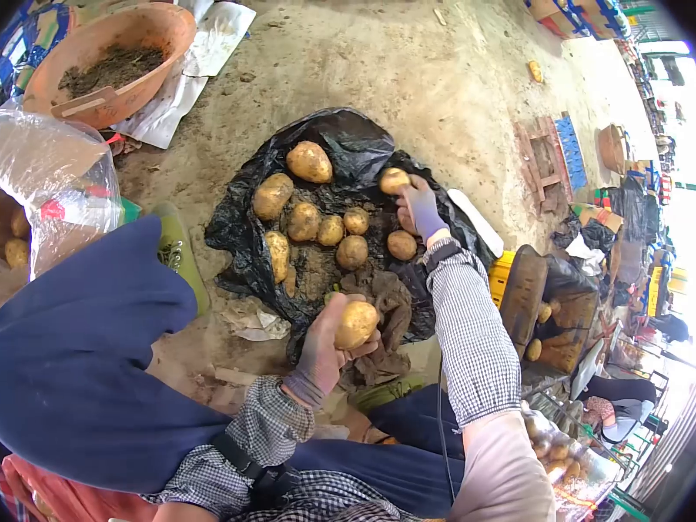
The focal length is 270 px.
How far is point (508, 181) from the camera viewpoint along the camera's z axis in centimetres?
76.3

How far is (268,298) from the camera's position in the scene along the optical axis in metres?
0.53

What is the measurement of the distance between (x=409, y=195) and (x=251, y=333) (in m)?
0.43

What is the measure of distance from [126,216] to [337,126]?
0.50 m

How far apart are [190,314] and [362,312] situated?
0.976 feet

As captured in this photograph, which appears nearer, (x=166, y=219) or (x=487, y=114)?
(x=166, y=219)

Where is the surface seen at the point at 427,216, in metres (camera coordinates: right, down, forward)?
(0.145, -0.081, 0.472)

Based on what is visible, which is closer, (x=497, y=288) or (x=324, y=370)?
(x=324, y=370)

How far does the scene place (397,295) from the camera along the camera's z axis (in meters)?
0.59

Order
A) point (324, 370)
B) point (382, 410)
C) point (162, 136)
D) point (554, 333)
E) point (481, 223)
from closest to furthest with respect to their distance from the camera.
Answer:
point (324, 370) < point (162, 136) < point (382, 410) < point (481, 223) < point (554, 333)

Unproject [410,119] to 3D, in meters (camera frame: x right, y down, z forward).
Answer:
(0.164, -0.370, 0.617)

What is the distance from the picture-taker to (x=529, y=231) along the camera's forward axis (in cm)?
84.7

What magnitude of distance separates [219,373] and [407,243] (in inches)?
20.78

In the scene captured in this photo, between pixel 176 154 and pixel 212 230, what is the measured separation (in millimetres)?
197

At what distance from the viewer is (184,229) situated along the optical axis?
0.46 m

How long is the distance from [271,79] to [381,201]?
1.288 feet

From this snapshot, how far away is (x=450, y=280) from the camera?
0.37 m

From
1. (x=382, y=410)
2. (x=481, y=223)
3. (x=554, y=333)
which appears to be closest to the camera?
(x=382, y=410)

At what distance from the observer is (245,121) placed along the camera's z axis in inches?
19.51

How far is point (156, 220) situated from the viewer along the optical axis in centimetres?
34.9

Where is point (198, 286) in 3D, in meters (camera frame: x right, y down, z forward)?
(-0.298, 0.049, 0.477)

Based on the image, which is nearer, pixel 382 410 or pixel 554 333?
pixel 382 410

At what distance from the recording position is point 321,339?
30.2cm
